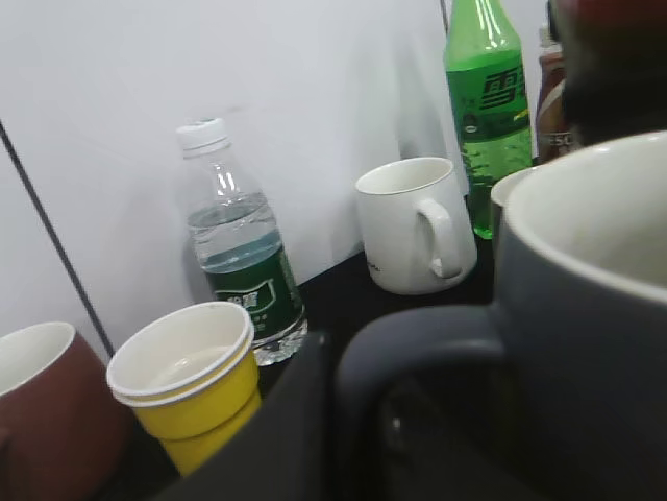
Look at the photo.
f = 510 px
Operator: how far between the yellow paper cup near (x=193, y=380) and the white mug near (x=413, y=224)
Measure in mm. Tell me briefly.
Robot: Estimated: 203 mm.
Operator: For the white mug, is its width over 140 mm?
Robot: No.
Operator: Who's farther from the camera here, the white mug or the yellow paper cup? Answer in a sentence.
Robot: The white mug sits farther back.
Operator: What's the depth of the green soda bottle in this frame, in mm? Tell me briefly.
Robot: Around 392 mm.
